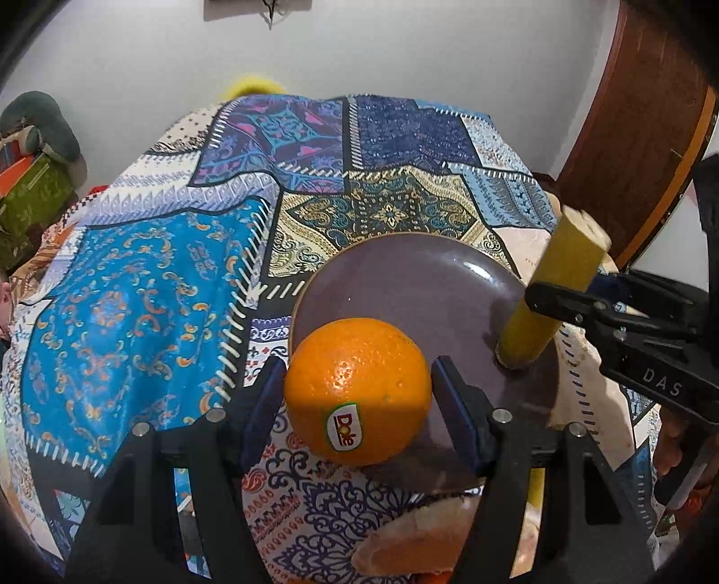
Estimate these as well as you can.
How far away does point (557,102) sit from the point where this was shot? I'd estimate 1148 millimetres.
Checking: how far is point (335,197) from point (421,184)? About 111 millimetres apart.
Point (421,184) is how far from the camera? It's 318 millimetres away.
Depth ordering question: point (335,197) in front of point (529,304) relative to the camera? No
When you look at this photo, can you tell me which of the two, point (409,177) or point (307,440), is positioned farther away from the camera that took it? I think point (409,177).
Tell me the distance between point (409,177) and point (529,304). I get 233 millimetres.
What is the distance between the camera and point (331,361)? It's roughly 99 millimetres from the lens.
